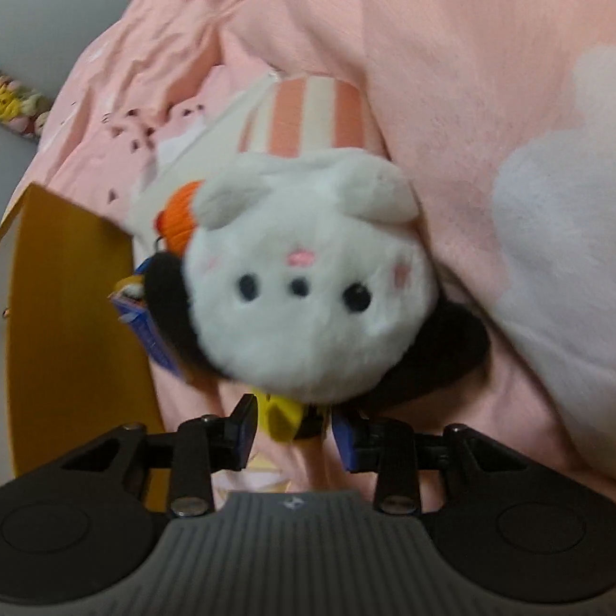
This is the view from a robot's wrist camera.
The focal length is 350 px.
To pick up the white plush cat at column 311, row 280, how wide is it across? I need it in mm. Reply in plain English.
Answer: The white plush cat at column 311, row 280 is approximately 74 mm in width.
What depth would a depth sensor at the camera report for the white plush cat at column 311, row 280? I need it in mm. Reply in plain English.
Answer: The white plush cat at column 311, row 280 appears at a camera distance of 84 mm.
